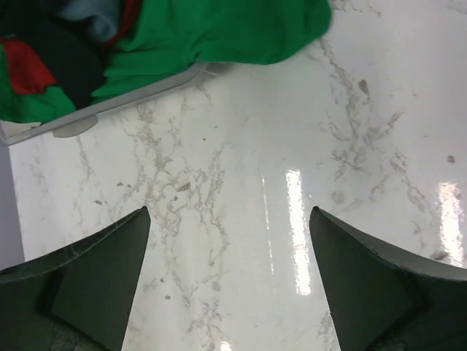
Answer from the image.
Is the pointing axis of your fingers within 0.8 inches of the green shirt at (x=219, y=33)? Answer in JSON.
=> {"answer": false}
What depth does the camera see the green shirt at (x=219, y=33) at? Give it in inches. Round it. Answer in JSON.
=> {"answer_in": 9}
